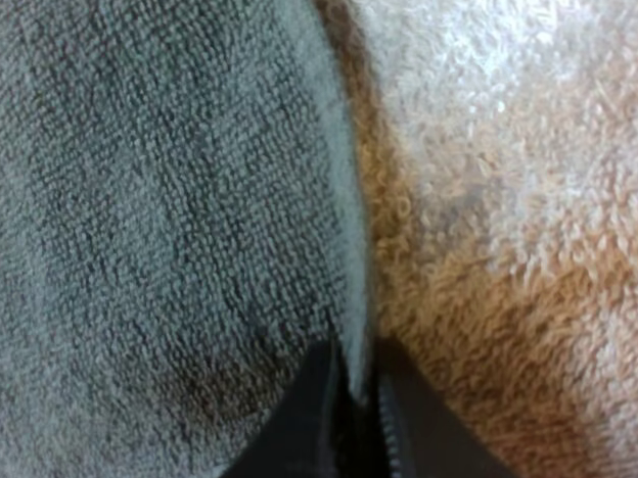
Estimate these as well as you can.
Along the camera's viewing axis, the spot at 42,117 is 0.142 meters out.
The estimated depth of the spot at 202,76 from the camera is 0.128 meters.
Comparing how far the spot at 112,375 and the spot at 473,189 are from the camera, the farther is the spot at 112,375.
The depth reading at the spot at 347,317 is 0.120 meters.
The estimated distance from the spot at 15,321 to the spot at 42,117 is 0.053 meters.
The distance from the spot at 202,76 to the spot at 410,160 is 0.046 meters.
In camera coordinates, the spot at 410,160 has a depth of 0.118 meters.
